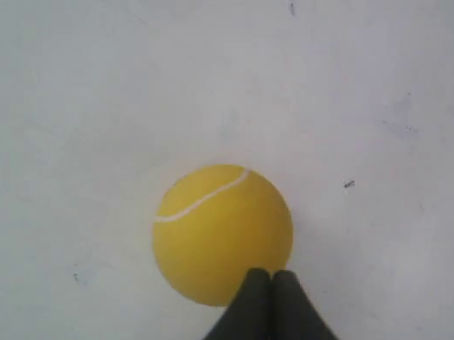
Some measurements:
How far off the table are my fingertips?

10.0 centimetres

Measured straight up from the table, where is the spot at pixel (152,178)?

0.0 centimetres

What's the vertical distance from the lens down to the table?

20.7 centimetres

